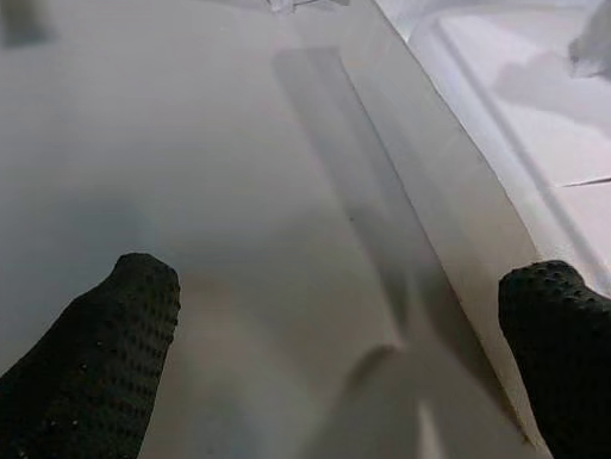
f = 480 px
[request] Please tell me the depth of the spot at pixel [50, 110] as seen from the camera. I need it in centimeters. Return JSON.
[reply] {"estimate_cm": 13.5}
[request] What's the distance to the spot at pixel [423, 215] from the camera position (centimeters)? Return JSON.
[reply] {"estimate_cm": 14.2}
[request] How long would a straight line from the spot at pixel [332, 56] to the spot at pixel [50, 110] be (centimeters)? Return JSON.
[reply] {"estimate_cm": 9.4}
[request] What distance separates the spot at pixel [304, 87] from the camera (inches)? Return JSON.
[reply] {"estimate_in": 6.3}
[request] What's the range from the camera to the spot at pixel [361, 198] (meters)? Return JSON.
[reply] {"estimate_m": 0.140}
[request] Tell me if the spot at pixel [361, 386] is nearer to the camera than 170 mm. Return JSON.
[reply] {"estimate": true}
